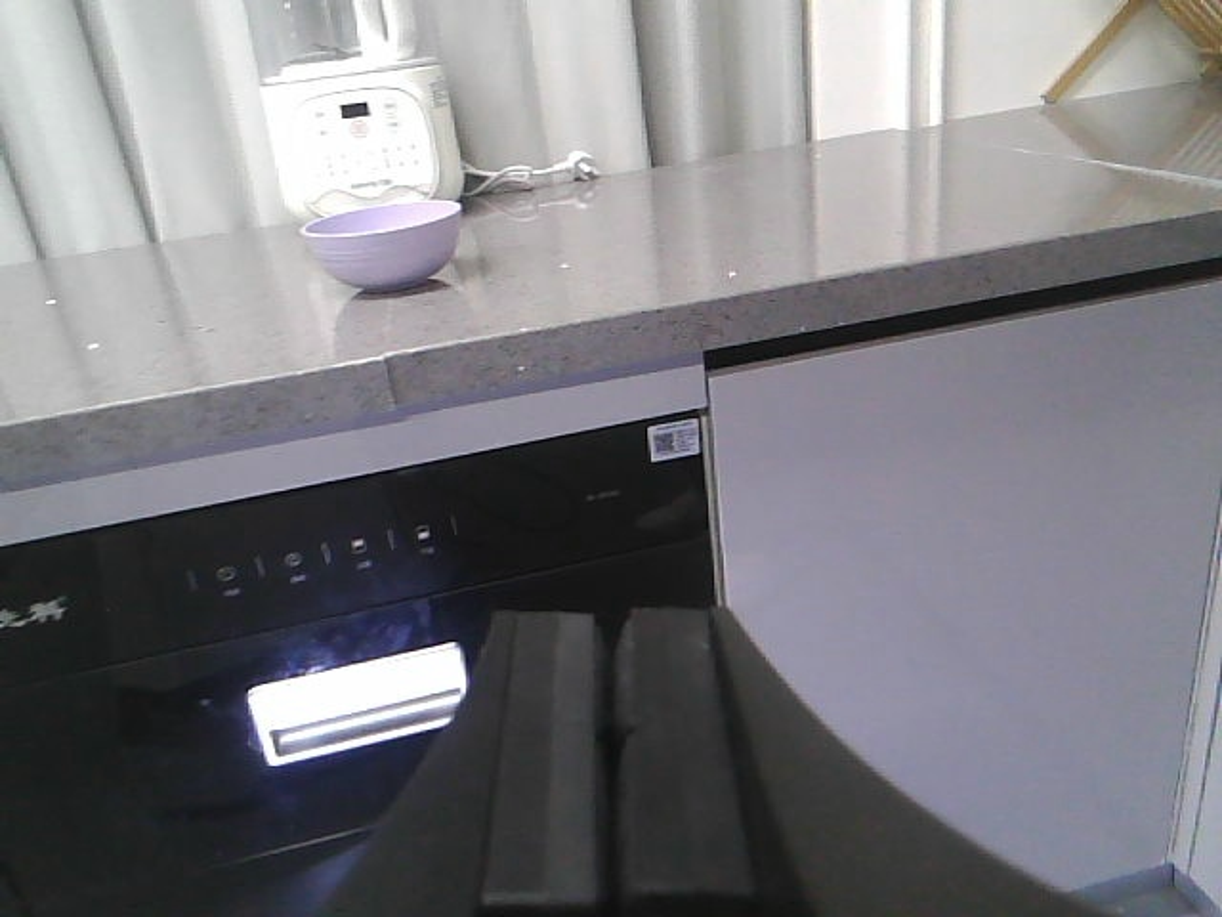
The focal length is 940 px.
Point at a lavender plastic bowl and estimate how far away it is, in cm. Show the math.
Location: (392, 247)
Edges: (315, 256), (457, 239)
Size in pixels = sqrt((457 - 315)^2 + (256 - 239)^2) = 143 px
True size ≈ 11.6 cm
Distance = focal length * true size / size in pixels = 940 * 11.6 / 143 = 76.3 cm
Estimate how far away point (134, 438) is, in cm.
63.1
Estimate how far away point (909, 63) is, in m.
1.27
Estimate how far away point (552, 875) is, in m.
0.07
